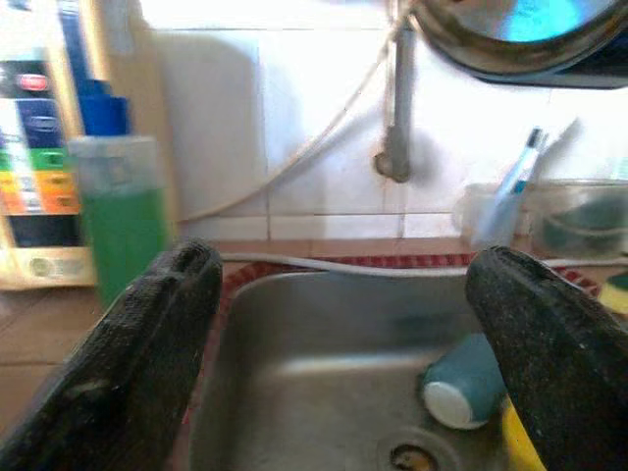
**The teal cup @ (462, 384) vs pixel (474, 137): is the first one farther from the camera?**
no

